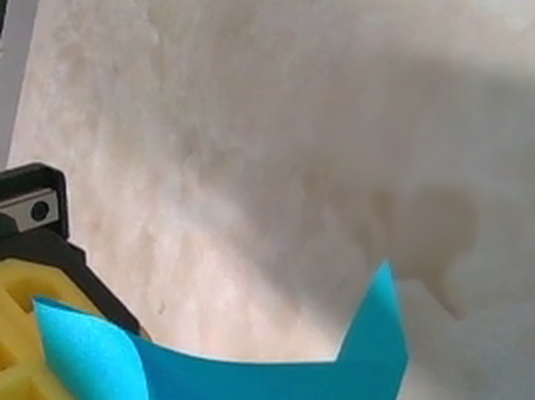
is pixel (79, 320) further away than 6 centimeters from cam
yep
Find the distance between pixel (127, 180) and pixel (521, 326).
25.4 centimeters
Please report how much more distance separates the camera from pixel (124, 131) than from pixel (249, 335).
14.1 centimeters
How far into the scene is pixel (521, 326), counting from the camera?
16.3 centimeters
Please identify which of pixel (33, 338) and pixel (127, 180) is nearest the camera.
pixel (33, 338)
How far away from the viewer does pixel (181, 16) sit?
35.3 centimeters
